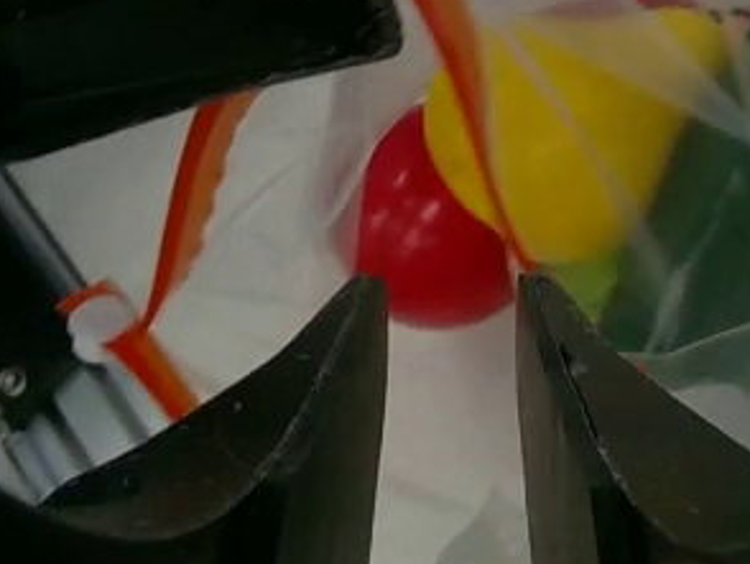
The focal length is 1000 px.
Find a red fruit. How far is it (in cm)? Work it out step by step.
Pixel: (442, 264)
Endpoints: (370, 160), (471, 323)
Size in pixels = sqrt((471 - 370)^2 + (323 - 160)^2) = 192 px
Physical size ≈ 6.3 cm
Depth = focal length * physical size / size in pixels = 1000 * 6.3 / 192 = 32.8 cm
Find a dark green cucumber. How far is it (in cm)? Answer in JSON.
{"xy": [720, 276], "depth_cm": 26.7}
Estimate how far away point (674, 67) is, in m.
0.280
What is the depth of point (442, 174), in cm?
30.0
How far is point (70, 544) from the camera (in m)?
0.039
